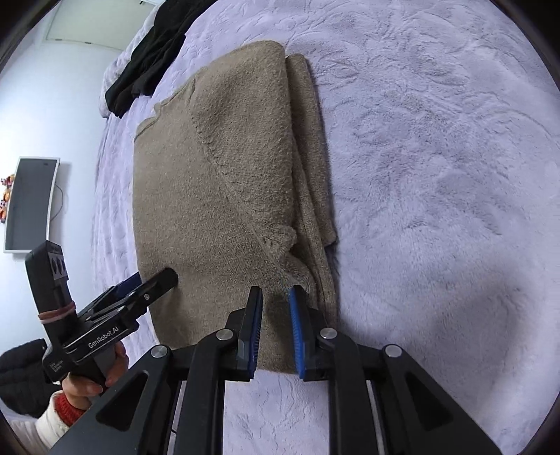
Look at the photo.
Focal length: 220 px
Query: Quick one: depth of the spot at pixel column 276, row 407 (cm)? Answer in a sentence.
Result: Looking through the camera, the spot at pixel column 276, row 407 is about 15.0 centimeters away.
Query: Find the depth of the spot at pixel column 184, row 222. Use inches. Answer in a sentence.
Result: From the viewpoint of this photo, the spot at pixel column 184, row 222 is 6.7 inches away.
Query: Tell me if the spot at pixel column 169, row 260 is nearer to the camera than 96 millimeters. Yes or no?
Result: no
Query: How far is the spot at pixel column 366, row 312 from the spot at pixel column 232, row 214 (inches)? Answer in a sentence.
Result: The distance from the spot at pixel column 366, row 312 to the spot at pixel column 232, row 214 is 4.2 inches.
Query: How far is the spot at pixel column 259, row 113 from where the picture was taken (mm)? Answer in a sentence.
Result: In this image, the depth of the spot at pixel column 259, row 113 is roughly 124 millimeters.
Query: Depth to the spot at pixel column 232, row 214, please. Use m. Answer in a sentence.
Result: Along the camera's viewing axis, the spot at pixel column 232, row 214 is 0.143 meters out.
